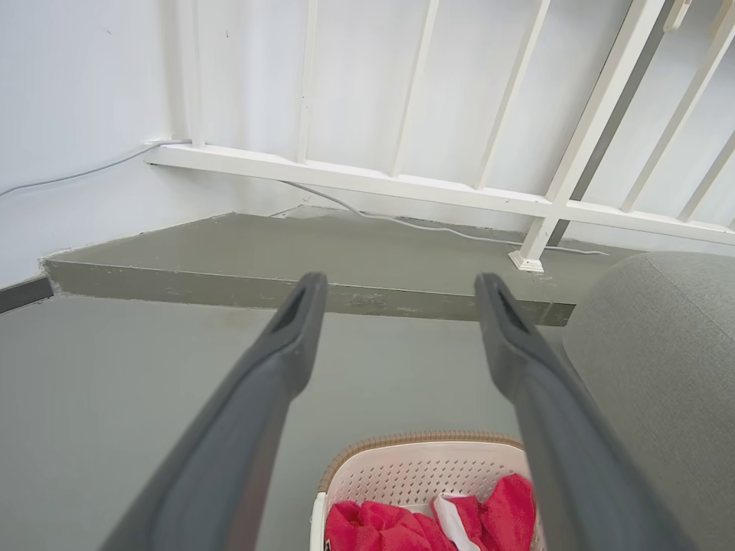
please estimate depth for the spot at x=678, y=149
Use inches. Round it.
Estimated at 34 in.
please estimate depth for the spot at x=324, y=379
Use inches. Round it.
Estimated at 26 in.
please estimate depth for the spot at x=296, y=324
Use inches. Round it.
Estimated at 4 in.
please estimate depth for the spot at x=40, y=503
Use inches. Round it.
Estimated at 18 in.
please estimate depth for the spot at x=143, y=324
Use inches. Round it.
Estimated at 27 in.
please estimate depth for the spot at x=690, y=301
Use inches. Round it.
Estimated at 19 in.
